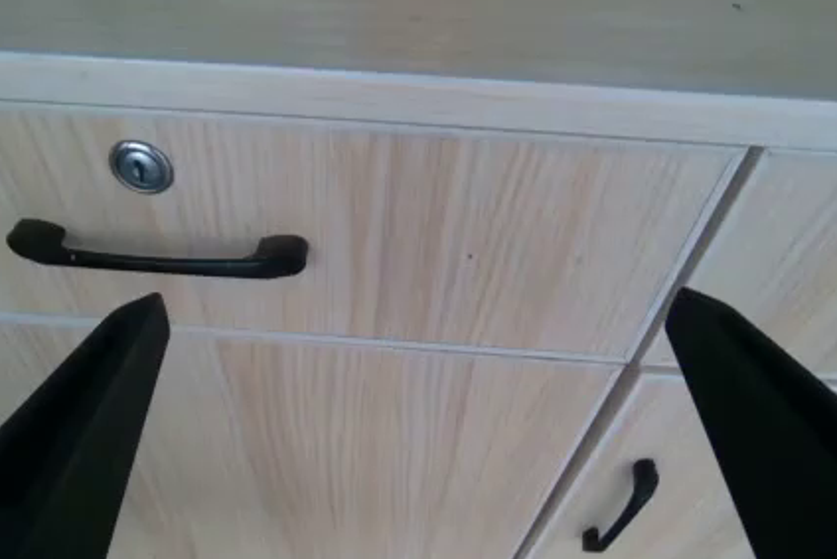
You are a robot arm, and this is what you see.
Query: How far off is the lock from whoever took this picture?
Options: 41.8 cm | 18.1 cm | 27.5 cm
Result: 27.5 cm
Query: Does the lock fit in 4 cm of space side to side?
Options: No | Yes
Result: Yes
